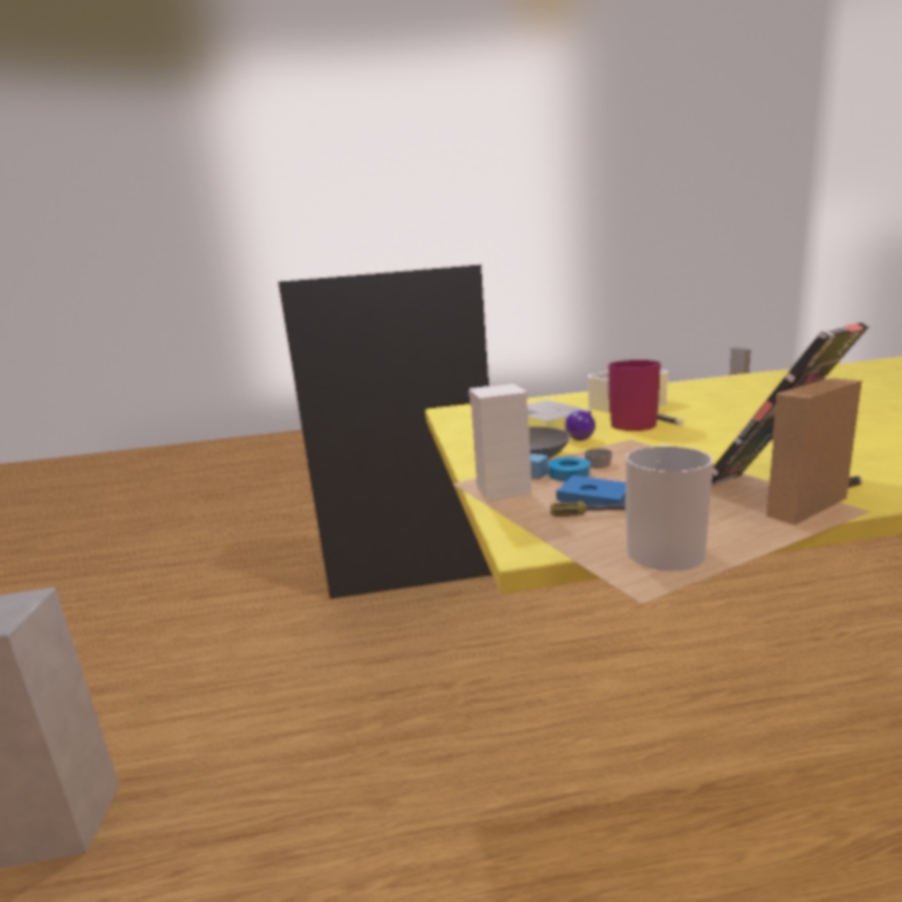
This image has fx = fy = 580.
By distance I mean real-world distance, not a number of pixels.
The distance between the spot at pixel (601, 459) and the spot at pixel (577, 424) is 13.7 cm.
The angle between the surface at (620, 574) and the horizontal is 0 degrees.
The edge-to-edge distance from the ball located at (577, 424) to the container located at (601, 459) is 8.9 cm.
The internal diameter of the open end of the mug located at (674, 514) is 8.2 cm.
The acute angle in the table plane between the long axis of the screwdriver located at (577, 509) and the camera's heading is 83 degrees.
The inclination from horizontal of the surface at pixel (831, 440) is 90 degrees.
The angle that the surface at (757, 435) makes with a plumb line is 33 degrees.
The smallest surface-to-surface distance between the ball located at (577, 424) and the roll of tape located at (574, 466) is 12.3 cm.
